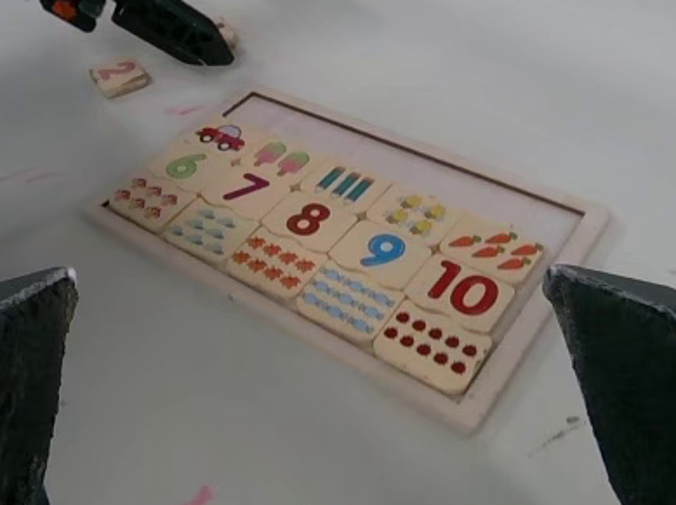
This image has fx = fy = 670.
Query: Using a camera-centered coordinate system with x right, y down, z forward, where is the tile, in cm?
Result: [6.3, 3.5, 24.2]
